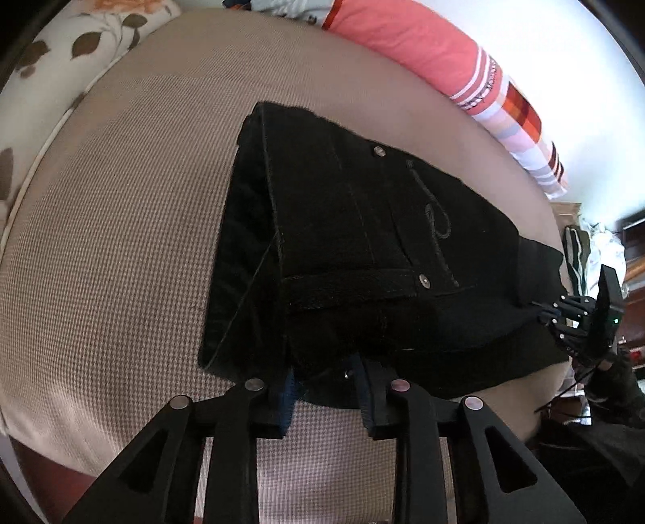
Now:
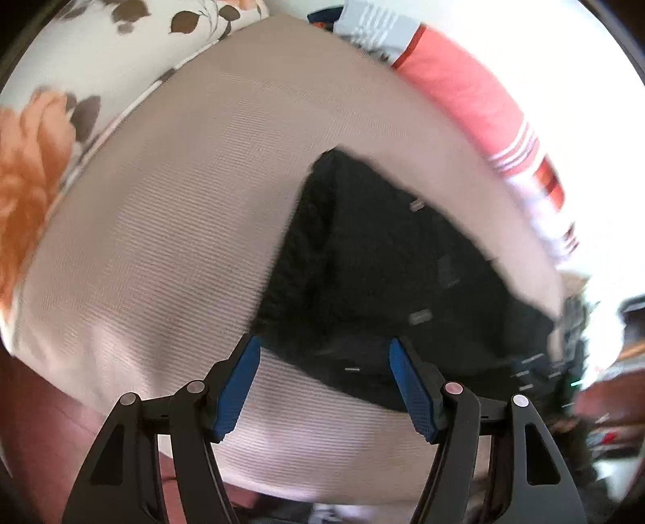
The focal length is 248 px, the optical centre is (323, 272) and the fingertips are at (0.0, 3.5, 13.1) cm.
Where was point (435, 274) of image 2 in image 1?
[422, 228]
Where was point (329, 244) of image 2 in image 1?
[274, 225]
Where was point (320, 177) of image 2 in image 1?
[248, 146]
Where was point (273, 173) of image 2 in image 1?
[193, 167]
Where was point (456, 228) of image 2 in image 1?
[430, 170]
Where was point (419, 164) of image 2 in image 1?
[371, 114]
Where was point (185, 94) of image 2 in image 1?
[97, 111]
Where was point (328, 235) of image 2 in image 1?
[271, 213]
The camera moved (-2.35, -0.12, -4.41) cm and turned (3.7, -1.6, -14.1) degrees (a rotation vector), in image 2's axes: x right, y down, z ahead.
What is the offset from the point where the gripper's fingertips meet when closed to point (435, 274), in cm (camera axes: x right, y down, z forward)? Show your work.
Match in image 1: (422, 228)
Lens distortion: small
Without the rotation = (422, 228) rotated by (-3.7, 1.6, 14.1) degrees = (435, 270)
Shift in y = 270 - 274 = -4 px, too small to triangulate
Depth ≈ 23.4 cm
Right of the camera ≈ 11.4 cm
Down from the camera ≈ 0.2 cm
From the fingertips = (right, down, depth) - fingertips = (11.4, 0.2, 23.4) - (0.0, 3.5, 13.1) = (11.4, -3.3, 10.3) cm
Would closing now pinch that exact spot? no
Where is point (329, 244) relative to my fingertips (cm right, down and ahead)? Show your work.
Match in image 1: (274, 225)
Lens distortion: small
Without the rotation = (274, 225) rotated by (-3.7, 1.6, 14.1) degrees = (292, 232)
Shift in x = 292 - 329 = -37 px
Pixels from centre = 292 - 323 = -31 px
Depth = (focal length * move right - pixels from centre * move ahead) / shift = (248 * (-2.35) - (-31) * (-4.41)) / (-37) = (-582.8 - 136.71) / (-37) = -719.51 / (-37) = 19.4 cm
Right of the camera = (x - centre x) * depth / focal length = (329 - 323) * 19.4 / 248 = 0.5 cm
Down from the camera = (y - centre y) * depth / focal length = (244 - 272) * 19.4 / 248 = -2.2 cm
From the fingertips = (right, down, depth) - fingertips = (0.5, -2.2, 19.4) - (0.0, 3.5, 13.1) = (0.5, -5.7, 6.3) cm
Would closing now pinch that exact spot? no
